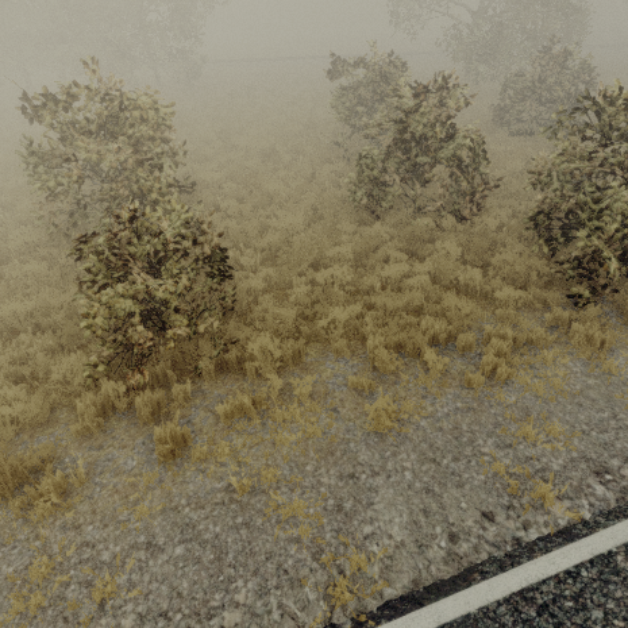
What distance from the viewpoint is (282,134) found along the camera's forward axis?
57.1 feet

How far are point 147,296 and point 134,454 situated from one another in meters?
2.16

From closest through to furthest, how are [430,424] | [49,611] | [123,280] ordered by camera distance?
1. [49,611]
2. [430,424]
3. [123,280]

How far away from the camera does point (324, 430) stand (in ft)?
18.9

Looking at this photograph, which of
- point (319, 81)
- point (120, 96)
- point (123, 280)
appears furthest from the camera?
point (319, 81)

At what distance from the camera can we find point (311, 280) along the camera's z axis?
8730mm

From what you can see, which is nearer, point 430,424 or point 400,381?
point 430,424

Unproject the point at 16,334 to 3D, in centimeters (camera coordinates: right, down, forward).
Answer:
(-531, 32, 787)

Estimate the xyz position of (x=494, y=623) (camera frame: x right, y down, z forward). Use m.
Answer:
(1.54, 2.59, 3.89)

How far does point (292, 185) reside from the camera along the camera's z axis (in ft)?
42.1

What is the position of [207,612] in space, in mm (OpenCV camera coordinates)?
(-960, 2672, 4194)

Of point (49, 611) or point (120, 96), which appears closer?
point (49, 611)

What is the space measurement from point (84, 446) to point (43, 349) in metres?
2.42

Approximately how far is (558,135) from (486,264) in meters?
2.79

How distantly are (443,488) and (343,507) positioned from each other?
3.79 ft

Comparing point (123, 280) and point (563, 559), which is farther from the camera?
point (123, 280)

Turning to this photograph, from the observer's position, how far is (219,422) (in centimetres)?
592

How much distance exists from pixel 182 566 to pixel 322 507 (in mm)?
1486

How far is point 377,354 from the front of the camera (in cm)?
640

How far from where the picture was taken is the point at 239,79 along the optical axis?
102 feet

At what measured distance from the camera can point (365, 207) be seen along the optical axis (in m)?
10.4
